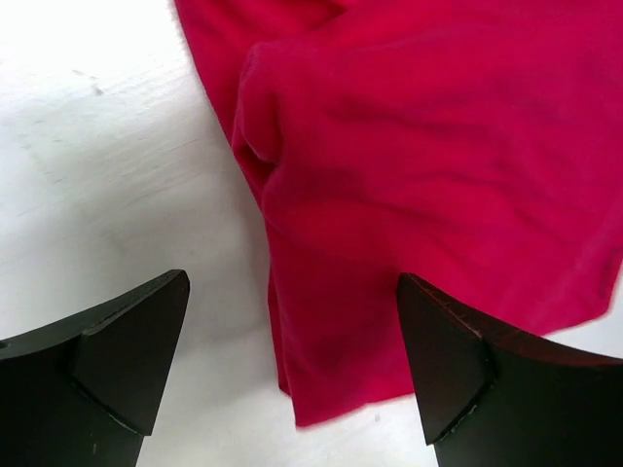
What direction, left or right, puts the gripper in line with the red cloth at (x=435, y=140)?
right
How much reach is still needed along the approach axis to get level with the red cloth? Answer in mm. Roughly is fine.
41 mm
